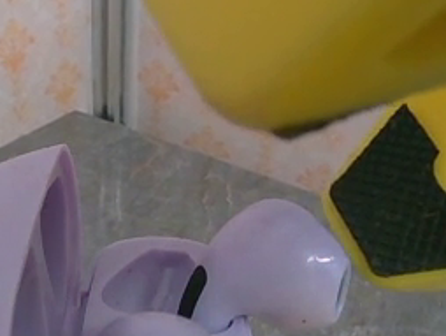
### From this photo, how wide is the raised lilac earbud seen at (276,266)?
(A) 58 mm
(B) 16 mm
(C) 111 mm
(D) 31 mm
(B) 16 mm

